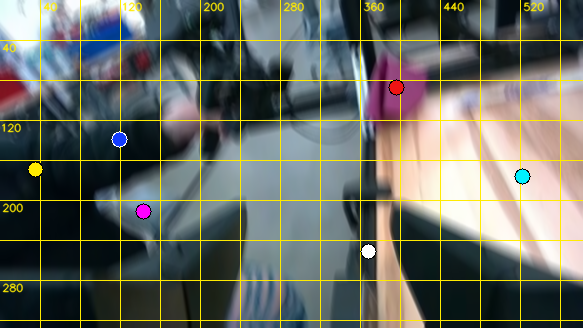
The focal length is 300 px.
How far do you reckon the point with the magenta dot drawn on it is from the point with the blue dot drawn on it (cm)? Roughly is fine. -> 26 cm.
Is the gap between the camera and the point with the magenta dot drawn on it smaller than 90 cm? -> Yep.
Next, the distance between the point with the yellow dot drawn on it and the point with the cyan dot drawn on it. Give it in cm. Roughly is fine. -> 65 cm.
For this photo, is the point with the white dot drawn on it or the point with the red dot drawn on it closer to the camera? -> The point with the white dot drawn on it.
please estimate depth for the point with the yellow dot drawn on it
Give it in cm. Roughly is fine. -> 44 cm.
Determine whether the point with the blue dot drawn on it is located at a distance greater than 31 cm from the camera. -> Yep.
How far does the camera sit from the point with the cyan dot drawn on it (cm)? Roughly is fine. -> 32 cm.
